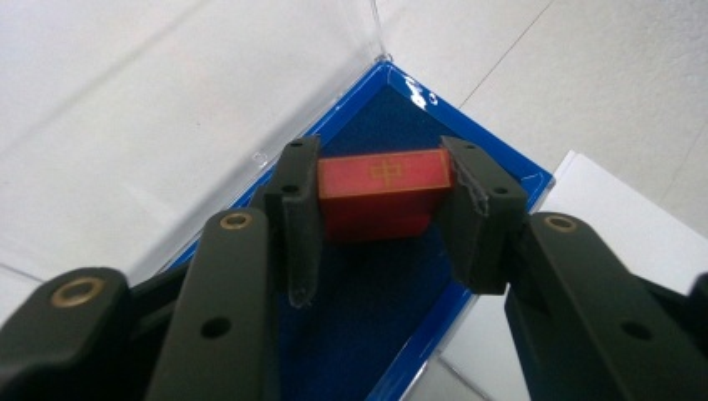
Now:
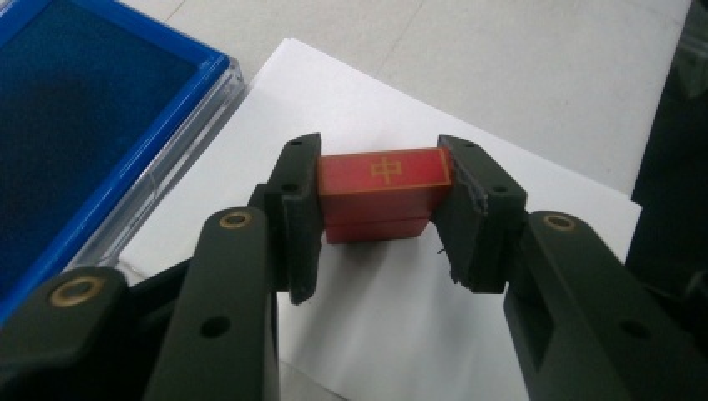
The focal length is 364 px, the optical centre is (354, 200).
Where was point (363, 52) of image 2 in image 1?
[645, 177]
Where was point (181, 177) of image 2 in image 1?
hidden
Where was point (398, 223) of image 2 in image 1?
on the gripper
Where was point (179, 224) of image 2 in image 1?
[489, 329]
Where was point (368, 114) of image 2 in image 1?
[657, 245]
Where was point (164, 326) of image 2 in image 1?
on the gripper
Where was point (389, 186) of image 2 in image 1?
moved
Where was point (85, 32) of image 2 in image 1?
[413, 124]
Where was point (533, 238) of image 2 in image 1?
on the gripper
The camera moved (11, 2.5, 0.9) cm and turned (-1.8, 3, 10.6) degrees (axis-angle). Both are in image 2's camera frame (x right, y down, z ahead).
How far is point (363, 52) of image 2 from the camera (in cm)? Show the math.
In image 1: (645, 177)
Lens distortion: small
Corrected for the turn = (645, 177) rotated by (1.8, -3, -10.6) degrees = (607, 117)
Shift in x = 607 - 363 = 244 px
Pixels from centre = 607 - 354 = 253 px
Depth = (focal length * move right - pixels from centre * move ahead) / shift = (364 * 11 - 253 * 0.9) / 244 = (4004 - 227.7) / 244 = 3776.3 / 244 = 15.5 cm
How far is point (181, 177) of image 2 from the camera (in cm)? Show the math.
In image 1: hidden, so can't triangulate
Depth by eye ≈ 13.1 cm
